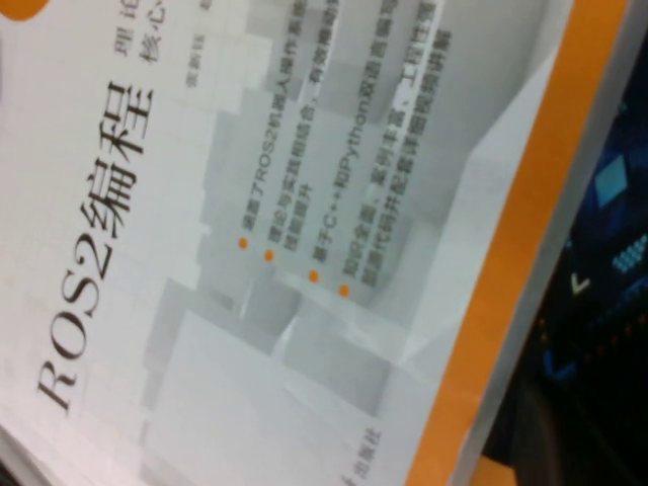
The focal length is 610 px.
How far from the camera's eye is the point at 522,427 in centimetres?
11.7

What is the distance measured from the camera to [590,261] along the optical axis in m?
0.12

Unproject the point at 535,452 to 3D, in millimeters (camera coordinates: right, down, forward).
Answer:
(36, 33, 106)

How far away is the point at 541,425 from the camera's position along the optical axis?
102 millimetres

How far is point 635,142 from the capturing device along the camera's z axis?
0.12m

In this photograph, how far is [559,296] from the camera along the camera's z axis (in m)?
0.12

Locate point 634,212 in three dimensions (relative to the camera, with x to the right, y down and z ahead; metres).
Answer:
(0.059, -0.008, 0.117)

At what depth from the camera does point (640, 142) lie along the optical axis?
0.382ft

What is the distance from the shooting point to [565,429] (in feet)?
0.31

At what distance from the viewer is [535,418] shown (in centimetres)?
10.7

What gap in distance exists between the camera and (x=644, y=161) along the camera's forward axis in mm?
116

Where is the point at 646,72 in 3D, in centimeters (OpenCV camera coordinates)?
(6.1, -3.5, 11.7)
